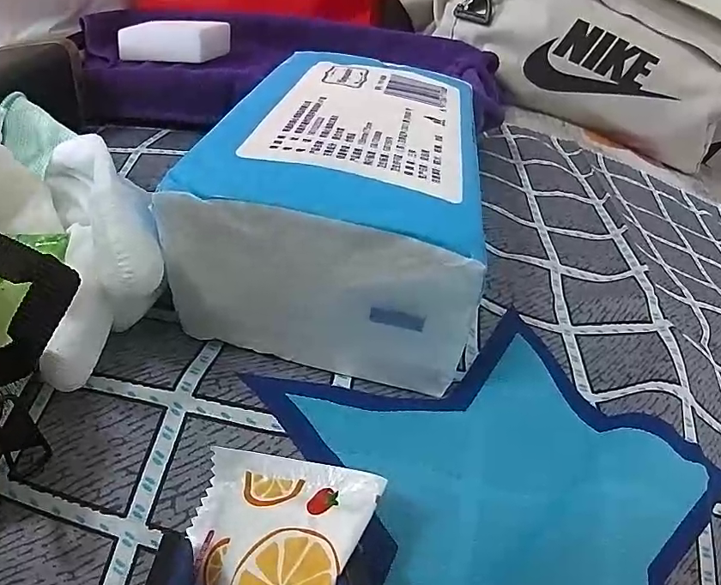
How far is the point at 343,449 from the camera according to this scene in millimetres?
138

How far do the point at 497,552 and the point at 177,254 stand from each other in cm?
11.9

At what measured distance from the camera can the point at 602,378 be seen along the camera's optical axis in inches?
7.07

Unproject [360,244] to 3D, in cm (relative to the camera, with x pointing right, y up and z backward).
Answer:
(0.0, 1.2, -13.3)

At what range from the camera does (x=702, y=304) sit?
237 mm

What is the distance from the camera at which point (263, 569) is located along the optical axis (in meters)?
0.093

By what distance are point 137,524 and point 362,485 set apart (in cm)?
5.8

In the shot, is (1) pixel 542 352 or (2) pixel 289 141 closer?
(2) pixel 289 141

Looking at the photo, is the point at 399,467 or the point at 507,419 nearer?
the point at 399,467

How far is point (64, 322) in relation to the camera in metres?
0.128

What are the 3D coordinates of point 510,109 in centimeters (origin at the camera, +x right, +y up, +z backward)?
(13.1, 16.1, -42.6)

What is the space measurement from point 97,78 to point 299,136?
20.0 cm

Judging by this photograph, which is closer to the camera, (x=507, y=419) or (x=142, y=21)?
(x=507, y=419)

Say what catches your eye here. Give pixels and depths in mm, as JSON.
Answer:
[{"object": "blue star", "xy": [505, 520], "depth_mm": 130}, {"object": "blue wipes pack", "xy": [325, 220], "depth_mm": 131}]

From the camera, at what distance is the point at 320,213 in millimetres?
131

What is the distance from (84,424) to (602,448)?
159 mm

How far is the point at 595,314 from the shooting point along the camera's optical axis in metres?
0.210

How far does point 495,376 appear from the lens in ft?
0.568
